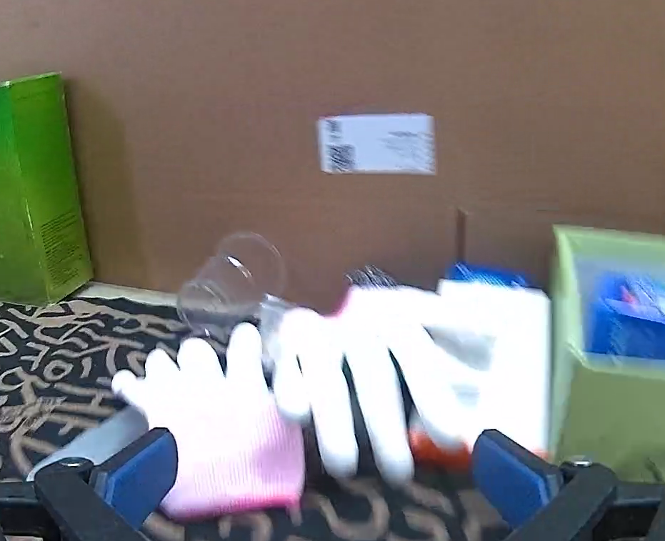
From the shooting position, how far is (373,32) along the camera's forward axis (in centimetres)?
33.6

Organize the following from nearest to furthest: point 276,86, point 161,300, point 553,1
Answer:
point 553,1, point 276,86, point 161,300

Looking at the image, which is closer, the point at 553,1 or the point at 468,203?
the point at 553,1

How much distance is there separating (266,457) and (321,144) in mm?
233

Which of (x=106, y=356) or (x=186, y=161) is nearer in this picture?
(x=106, y=356)

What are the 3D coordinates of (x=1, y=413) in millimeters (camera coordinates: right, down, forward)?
(-216, 90, 288)

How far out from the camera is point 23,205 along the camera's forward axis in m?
0.41

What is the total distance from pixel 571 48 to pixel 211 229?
31.1cm

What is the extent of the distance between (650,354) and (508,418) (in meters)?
0.08

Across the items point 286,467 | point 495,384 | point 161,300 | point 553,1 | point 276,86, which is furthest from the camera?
point 161,300

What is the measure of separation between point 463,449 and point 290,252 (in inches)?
8.96

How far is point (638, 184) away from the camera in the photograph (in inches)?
12.20

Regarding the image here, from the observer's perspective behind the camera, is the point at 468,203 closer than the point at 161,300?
Yes

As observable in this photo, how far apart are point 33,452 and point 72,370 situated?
0.296 ft

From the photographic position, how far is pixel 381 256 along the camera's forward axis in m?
0.39

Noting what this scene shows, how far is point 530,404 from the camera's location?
24.9cm

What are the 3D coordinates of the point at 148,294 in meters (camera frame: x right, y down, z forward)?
(-0.171, 0.021, 0.474)

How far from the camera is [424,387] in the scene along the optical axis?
0.24 meters

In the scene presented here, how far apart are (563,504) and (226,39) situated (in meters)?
0.39

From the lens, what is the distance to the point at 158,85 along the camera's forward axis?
0.41 m

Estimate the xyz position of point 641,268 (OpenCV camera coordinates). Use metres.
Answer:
(0.195, -0.004, 0.296)

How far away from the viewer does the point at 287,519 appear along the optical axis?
0.716ft

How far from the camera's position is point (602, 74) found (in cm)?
29.4
